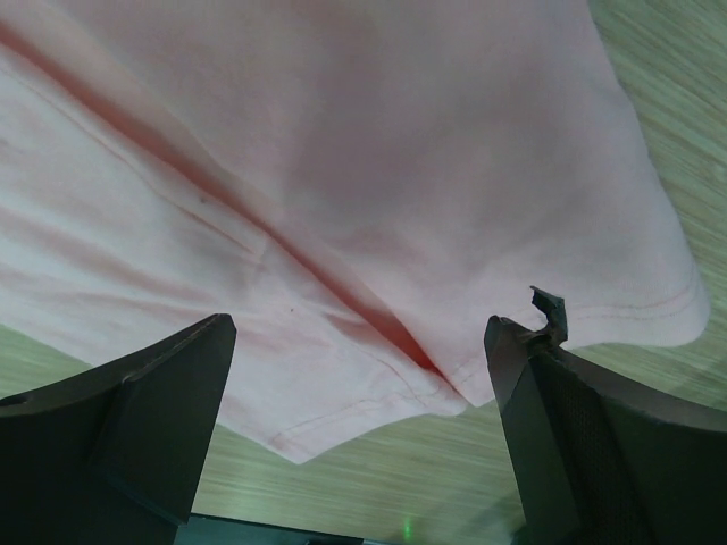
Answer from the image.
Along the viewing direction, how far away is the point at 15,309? approximately 172mm
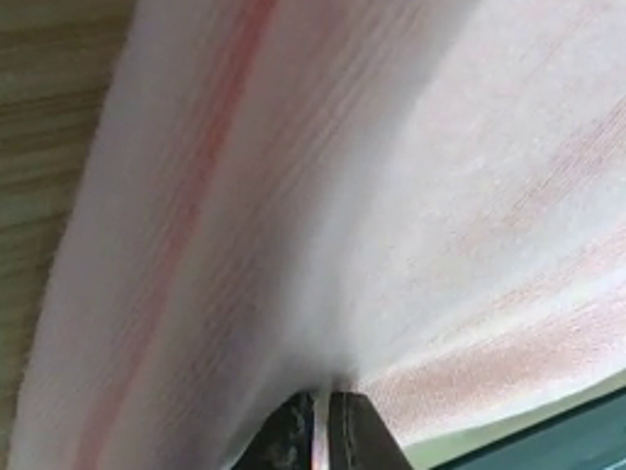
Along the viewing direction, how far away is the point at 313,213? approximately 93mm
